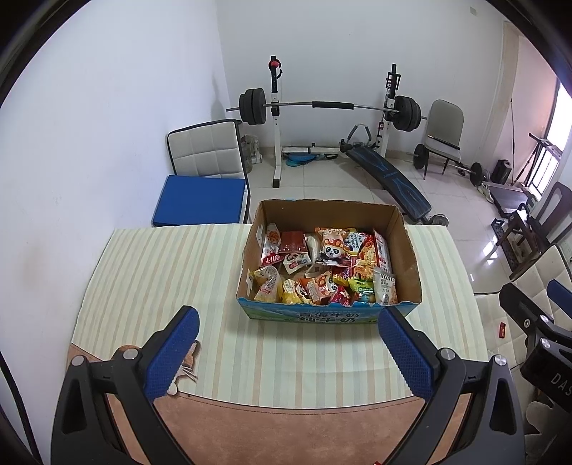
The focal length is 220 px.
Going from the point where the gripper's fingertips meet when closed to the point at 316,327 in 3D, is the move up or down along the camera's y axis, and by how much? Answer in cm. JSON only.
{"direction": "down", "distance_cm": 13.5}

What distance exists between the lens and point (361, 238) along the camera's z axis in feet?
1.535

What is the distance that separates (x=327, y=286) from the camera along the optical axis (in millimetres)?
401

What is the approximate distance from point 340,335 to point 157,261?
1.510 feet

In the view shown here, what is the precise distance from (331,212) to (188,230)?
1.235ft

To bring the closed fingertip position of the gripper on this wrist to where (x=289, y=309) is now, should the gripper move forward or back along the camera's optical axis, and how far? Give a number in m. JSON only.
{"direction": "forward", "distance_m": 0.201}

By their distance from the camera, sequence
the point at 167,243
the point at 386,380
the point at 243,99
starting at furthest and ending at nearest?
the point at 243,99 > the point at 167,243 > the point at 386,380

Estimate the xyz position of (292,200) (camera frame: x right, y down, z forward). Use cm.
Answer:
(0.0, -7.5, 47.7)

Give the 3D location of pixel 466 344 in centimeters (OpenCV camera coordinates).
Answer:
(38.5, 24.4, 33.2)

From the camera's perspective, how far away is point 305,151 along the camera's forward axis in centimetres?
164.9

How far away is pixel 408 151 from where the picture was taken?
1.694 meters

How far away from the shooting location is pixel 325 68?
118.5 cm

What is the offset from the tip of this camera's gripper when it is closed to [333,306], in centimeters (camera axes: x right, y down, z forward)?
(6.0, 6.9, 18.0)

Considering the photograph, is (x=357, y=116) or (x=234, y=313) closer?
(x=234, y=313)

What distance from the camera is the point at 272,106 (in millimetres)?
1213

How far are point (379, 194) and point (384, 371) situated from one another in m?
1.370

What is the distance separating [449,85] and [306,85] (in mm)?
1179

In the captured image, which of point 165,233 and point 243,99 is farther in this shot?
point 243,99

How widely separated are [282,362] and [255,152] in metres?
1.566

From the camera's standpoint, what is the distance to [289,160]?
1.702m

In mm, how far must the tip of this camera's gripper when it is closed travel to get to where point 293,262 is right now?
323

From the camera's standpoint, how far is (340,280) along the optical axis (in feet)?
1.358

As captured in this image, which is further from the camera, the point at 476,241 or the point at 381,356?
the point at 476,241

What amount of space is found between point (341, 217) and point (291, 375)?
34.8cm

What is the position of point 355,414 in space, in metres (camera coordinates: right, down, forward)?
(0.107, 0.308, 0.276)

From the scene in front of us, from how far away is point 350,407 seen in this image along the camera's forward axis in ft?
0.936

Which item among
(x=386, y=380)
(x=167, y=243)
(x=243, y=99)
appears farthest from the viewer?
(x=243, y=99)
